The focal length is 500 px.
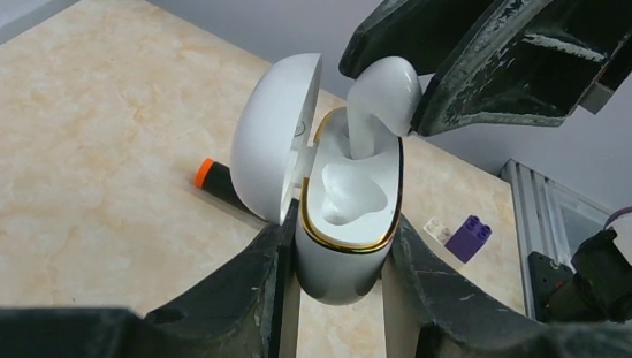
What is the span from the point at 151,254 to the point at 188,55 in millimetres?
341

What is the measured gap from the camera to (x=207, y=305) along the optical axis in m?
0.080

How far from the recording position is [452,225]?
67.8cm

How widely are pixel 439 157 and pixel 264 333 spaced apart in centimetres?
72.9

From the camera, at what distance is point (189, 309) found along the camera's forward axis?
0.257 ft

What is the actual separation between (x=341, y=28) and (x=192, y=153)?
1.123ft

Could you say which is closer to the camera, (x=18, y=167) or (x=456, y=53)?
(x=456, y=53)

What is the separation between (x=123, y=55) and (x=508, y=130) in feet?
1.998

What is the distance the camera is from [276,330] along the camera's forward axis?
0.094m

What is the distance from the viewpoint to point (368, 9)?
753 millimetres

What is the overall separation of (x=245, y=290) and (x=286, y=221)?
41mm

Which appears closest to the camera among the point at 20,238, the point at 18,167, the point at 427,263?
the point at 427,263

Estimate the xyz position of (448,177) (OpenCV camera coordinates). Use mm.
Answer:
(203, -2, 753)

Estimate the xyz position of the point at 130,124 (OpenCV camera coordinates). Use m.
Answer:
(-0.211, -0.062, 0.575)

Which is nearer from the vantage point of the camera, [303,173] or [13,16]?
[303,173]

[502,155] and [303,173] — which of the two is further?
[502,155]

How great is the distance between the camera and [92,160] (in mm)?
521

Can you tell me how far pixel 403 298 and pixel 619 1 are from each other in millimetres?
115

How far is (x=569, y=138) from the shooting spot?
813 mm

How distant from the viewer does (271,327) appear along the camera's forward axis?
0.293 feet

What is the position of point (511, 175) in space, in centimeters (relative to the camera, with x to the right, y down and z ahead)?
(33.3, -0.6, 82.9)

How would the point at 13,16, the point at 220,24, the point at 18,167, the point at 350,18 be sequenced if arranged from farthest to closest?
the point at 220,24
the point at 350,18
the point at 13,16
the point at 18,167

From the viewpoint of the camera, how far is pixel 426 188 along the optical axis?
0.713m
